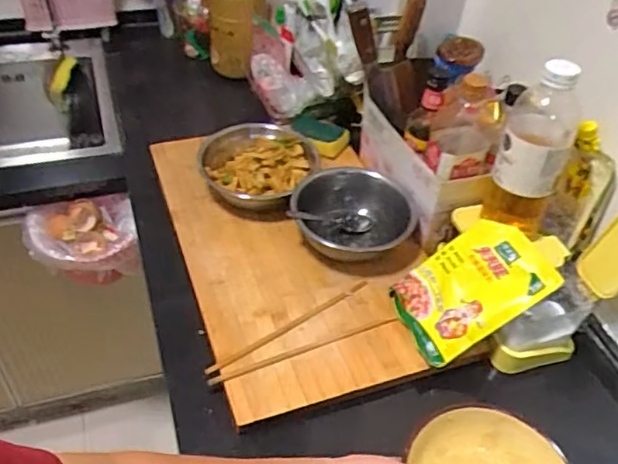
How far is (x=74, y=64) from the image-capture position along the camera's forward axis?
4.039ft

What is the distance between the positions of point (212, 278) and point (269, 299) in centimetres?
8.6

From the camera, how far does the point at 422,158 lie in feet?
2.804

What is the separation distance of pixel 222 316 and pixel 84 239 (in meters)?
0.328

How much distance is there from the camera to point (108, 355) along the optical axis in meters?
1.227

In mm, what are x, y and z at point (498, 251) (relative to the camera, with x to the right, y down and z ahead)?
(238, 25, 759)

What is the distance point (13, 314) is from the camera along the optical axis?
117.7 centimetres

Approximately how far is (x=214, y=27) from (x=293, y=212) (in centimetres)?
54.2

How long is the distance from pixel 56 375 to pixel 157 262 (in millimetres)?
469

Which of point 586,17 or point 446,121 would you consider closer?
point 446,121

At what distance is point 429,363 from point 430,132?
333mm

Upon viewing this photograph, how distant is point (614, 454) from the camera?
736 millimetres

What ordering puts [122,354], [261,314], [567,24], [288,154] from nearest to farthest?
[261,314] < [288,154] < [567,24] < [122,354]

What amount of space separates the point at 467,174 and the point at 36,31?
0.976 m

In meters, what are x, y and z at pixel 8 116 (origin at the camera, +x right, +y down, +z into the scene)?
(-0.660, -0.255, 1.324)

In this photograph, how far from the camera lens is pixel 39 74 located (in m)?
1.260

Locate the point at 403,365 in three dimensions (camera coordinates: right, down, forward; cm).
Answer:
(11.6, 16.3, 73.6)

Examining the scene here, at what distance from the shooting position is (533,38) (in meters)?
1.122

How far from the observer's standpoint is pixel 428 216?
33.14 inches

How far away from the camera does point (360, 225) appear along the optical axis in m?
0.908

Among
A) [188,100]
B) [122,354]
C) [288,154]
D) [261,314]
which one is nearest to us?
[261,314]

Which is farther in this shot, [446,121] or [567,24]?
[567,24]

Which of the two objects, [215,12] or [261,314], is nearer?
[261,314]
